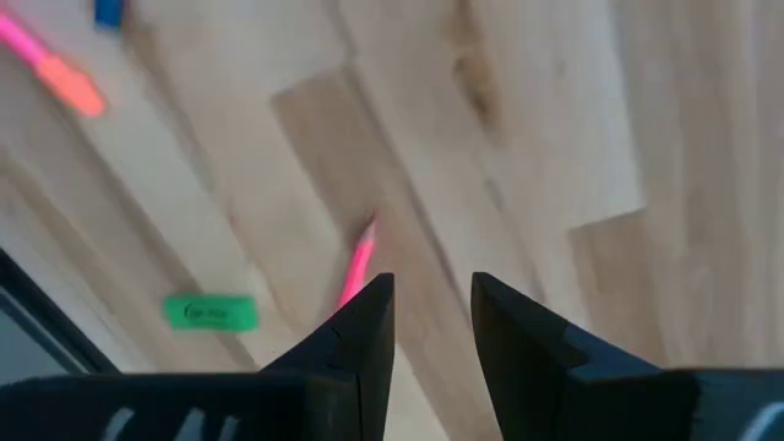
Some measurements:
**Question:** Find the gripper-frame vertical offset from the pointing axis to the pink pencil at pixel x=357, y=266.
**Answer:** Down: 3.4 cm

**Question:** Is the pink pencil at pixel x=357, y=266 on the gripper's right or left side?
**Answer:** Left

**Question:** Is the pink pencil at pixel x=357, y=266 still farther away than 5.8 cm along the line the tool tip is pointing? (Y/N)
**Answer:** Y

